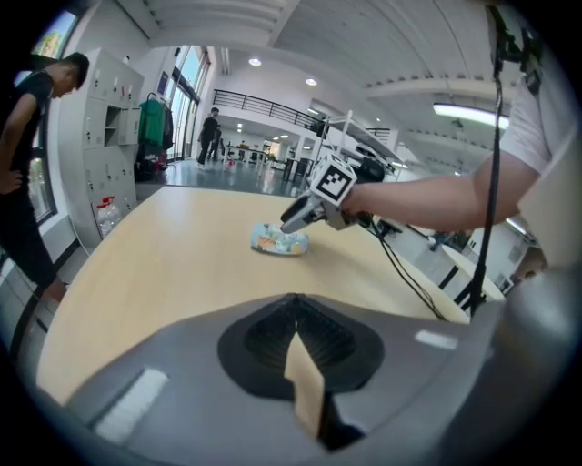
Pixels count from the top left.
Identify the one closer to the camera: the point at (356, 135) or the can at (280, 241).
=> the can at (280, 241)
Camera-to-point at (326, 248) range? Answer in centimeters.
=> roughly 40.7 centimeters
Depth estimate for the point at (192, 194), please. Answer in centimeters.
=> roughly 52.1 centimeters
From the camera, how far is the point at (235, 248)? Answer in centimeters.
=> roughly 31.3 centimeters
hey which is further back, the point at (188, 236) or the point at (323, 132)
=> the point at (323, 132)
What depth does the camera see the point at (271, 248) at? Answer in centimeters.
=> roughly 32.1 centimeters
